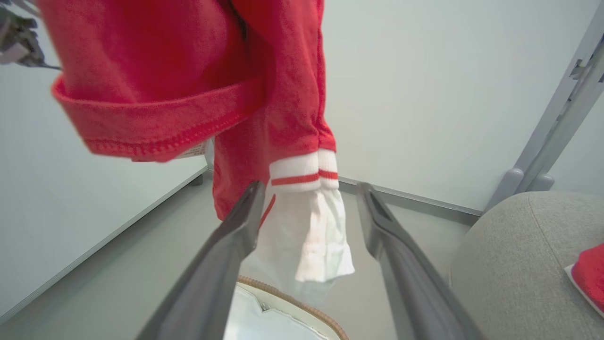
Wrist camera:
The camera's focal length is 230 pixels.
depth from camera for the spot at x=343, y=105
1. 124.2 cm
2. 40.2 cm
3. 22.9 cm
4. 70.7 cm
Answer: 4.
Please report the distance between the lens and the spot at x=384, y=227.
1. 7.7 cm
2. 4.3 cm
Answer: 1.
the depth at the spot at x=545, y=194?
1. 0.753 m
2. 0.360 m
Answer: 2.
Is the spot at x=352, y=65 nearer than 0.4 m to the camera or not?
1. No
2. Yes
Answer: 1.
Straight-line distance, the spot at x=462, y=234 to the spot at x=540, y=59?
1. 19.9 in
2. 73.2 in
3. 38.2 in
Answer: 1.
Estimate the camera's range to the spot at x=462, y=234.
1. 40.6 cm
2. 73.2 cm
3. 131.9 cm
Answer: 2.
